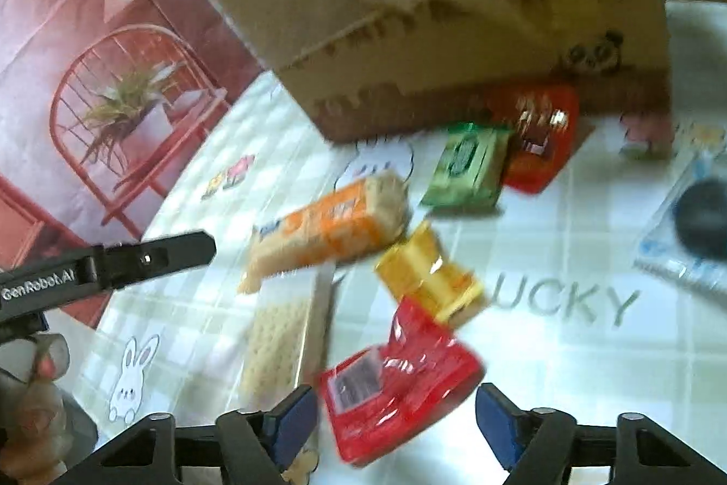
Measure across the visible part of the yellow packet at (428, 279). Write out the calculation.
Physical span: about 5.8 cm
Edges: (396, 243), (463, 320)
Span in the image = sqrt((463 - 396)^2 + (320 - 243)^2) = 102 px
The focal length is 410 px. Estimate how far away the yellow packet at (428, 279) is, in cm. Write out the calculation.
Distance from the camera = focal length * physical span / span in the image = 410 * 5.8 / 102 = 23.3 cm
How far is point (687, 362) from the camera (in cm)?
14.5
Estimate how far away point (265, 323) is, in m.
0.245
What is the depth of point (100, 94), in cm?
67.0
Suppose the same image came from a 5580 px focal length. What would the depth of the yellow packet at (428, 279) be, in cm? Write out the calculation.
Distance from the camera = focal length * physical span / span in the image = 5580 * 5.8 / 102 = 317.3 cm
